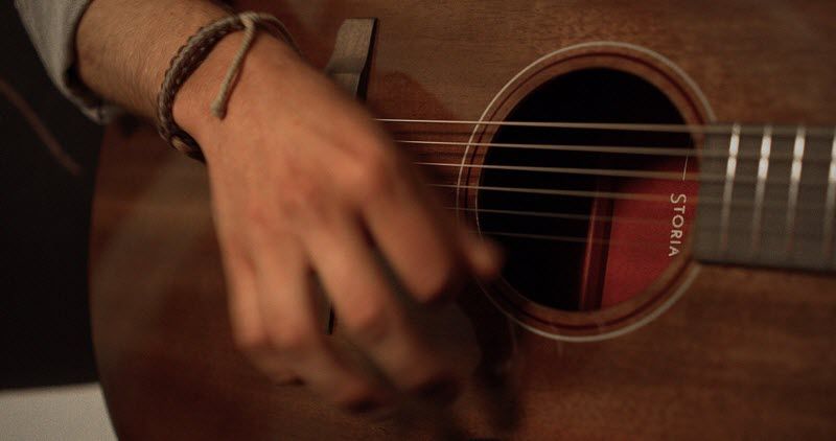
<question>check: width of the soundhole rosette at column 586, row 191 < 0.07 meters?</question>
<answer>no</answer>
<question>real length of the fret wire at column 761, row 189, in meters?</question>
<answer>Roughly 0.046 meters.</answer>
<question>How far apart are the woven string bracelet at column 196, row 59 and the soundhole rosette at column 586, row 191 in real space, point to point, in meters?</question>
<answer>Straight line: 0.195 meters.</answer>
<question>Between the fret wire at column 761, row 189 and the woven string bracelet at column 196, row 59, which is further from where the shot was taken?</question>
<answer>The woven string bracelet, I'd say.</answer>
